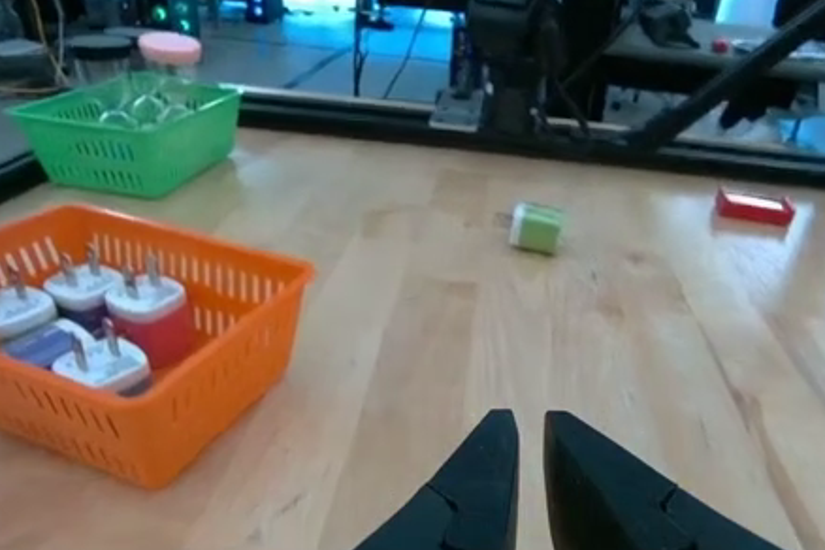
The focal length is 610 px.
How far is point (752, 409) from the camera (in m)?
0.309
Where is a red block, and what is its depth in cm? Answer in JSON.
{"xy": [739, 206], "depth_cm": 53.1}
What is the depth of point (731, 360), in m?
0.344
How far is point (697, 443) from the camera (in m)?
0.283
